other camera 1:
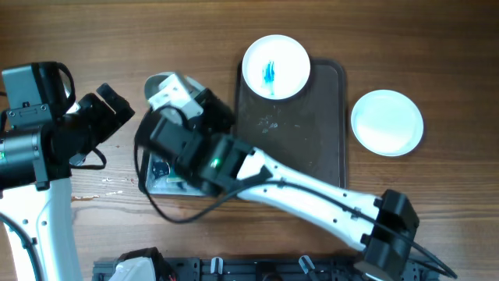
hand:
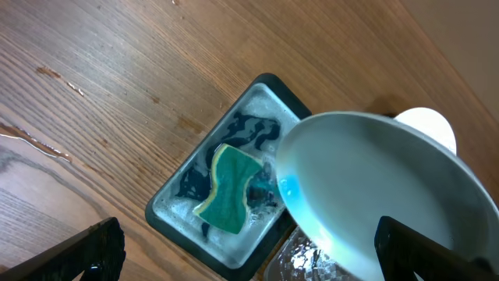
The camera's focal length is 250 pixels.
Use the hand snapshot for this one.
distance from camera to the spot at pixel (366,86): 47.4 centimeters
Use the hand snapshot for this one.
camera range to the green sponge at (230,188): 38.5 centimeters
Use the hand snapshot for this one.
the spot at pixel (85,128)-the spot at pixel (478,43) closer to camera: the spot at pixel (85,128)
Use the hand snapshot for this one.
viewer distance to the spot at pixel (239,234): 39.2 centimeters
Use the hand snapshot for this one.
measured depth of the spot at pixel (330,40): 45.0 centimeters
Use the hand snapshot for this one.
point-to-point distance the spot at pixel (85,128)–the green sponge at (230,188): 21.4 centimeters
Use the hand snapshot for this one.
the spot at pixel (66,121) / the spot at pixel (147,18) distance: 17.8 centimeters
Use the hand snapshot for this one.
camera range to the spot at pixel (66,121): 32.6 centimeters
